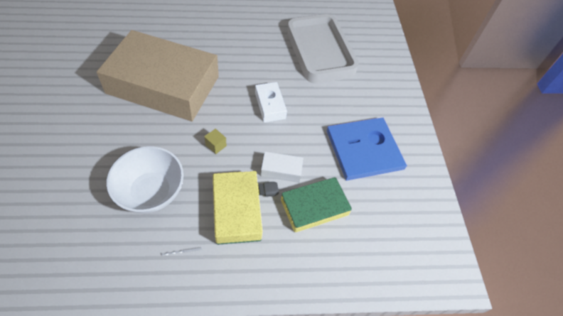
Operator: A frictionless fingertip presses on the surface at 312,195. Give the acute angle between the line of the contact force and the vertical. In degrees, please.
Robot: 0
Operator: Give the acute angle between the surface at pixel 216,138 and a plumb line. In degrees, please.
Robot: 89
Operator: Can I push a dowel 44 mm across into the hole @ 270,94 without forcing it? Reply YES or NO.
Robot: NO
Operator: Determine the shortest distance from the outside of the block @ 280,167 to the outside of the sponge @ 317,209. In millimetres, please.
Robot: 20
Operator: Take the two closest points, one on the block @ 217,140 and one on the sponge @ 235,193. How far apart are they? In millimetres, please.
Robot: 58
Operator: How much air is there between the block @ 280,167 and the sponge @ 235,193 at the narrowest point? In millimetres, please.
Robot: 14
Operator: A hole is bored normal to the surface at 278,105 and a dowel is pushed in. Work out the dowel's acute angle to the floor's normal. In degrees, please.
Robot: 0
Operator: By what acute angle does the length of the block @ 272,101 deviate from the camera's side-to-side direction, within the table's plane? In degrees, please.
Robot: 75
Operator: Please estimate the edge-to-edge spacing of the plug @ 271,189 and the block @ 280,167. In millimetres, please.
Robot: 11
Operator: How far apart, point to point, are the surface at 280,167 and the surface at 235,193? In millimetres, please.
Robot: 95
